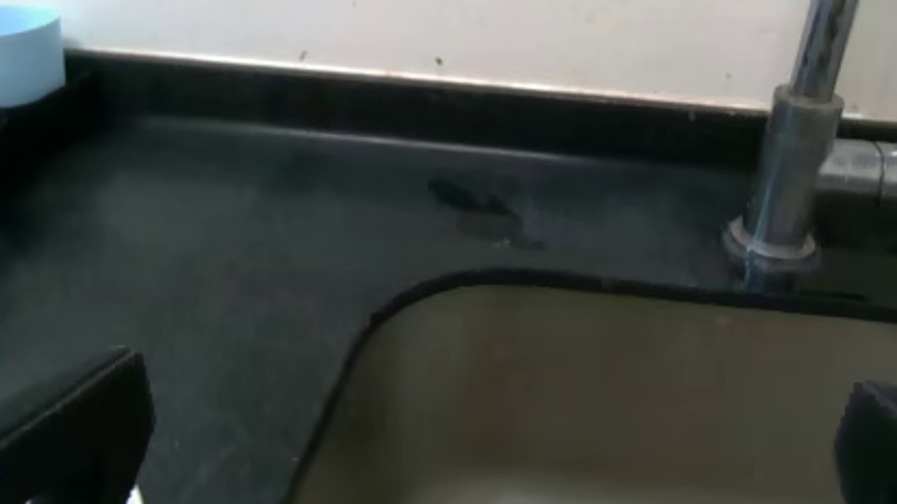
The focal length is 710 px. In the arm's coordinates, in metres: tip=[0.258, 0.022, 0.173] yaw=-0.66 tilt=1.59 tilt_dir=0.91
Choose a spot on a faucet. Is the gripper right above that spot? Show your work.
Faucet: pixel (813, 164)
Spot straight below the gripper: below the picture
Offset right in the picture ≈ 0.170 m
Offset up in the picture ≈ 0.272 m
Picture right, in the arm's axes = (cos(yaw), sin(yaw)) = (cos(-0.66), sin(-0.66)) = (0.790, -0.613)
Picture up, in the arm's axes = (-sin(yaw), cos(yaw)) = (0.613, 0.790)
Move = offset right · picture right + offset up · picture up = 0.170 · (0.790, -0.613) + 0.272 · (0.613, 0.790) = (0.301, 0.111) m
Target = tip + move = (0.258, 0.022) + (0.301, 0.111) = (0.559, 0.133) m
Length of the move = √(0.301² + 0.111²) = 0.321 m
Lined up (within 0.02 m)? 0.321 ≥ 0.02, so no
